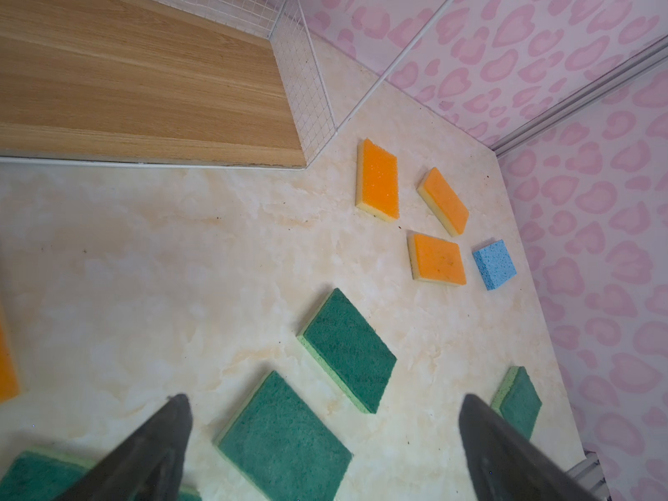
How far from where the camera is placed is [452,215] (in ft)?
1.753

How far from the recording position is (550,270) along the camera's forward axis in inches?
29.00

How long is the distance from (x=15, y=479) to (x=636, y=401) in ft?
3.030

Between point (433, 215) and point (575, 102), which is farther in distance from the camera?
point (575, 102)

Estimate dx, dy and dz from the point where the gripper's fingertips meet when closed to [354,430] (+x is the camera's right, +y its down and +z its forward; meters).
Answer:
(0.026, 0.134, 0.214)

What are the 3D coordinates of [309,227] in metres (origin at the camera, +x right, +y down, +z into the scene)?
(-0.032, -0.027, 0.355)

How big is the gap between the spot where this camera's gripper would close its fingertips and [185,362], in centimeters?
19.0

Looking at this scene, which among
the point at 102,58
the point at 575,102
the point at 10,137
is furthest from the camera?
the point at 575,102

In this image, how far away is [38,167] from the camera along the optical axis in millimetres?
213

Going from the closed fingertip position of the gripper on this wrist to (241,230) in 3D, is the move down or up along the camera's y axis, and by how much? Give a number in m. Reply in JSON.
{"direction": "up", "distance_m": 0.071}

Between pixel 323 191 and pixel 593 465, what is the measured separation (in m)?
0.770

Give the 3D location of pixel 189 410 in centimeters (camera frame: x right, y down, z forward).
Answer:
(-4.9, 5.1, 9.3)

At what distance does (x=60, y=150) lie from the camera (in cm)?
21.4

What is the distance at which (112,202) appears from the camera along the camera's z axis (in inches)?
9.31

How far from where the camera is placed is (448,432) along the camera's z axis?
1.273ft

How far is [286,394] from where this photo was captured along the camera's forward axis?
257 mm

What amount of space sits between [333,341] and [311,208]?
158 millimetres

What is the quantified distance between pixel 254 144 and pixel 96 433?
28.3 centimetres

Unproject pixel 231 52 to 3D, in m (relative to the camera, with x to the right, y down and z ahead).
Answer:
(-0.131, -0.234, 0.349)

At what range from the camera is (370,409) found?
0.995ft

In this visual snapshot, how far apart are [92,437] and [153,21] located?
374 millimetres

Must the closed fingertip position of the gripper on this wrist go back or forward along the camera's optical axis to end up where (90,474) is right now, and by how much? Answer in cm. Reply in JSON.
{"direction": "back", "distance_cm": 3.3}

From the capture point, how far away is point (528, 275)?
2.304ft

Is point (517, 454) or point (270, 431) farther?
point (270, 431)

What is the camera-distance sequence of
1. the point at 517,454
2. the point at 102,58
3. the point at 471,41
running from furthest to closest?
the point at 471,41, the point at 102,58, the point at 517,454

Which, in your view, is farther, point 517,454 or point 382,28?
point 382,28

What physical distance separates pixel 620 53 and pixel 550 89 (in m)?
0.121
